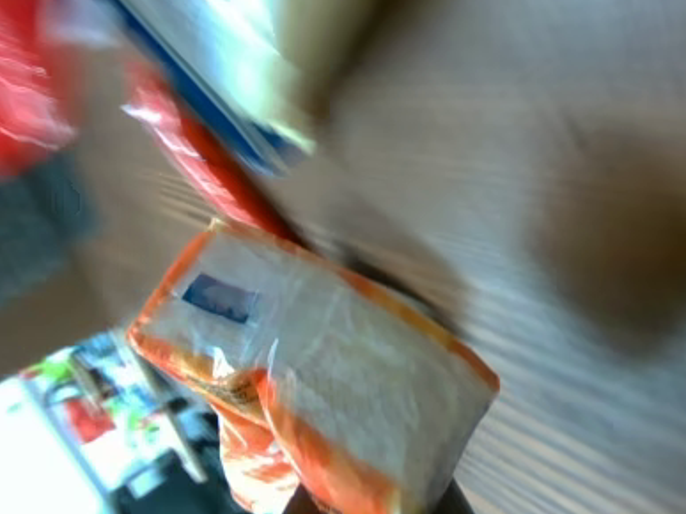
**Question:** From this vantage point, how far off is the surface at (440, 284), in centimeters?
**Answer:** 15.2 centimeters

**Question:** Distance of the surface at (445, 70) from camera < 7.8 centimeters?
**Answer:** Nope

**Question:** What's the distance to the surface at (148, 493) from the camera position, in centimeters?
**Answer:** 239.7 centimeters

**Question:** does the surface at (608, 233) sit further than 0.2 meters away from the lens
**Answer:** Nope

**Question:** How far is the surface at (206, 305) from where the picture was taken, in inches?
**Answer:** 3.3 inches

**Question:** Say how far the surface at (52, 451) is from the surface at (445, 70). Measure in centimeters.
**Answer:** 278.3 centimeters

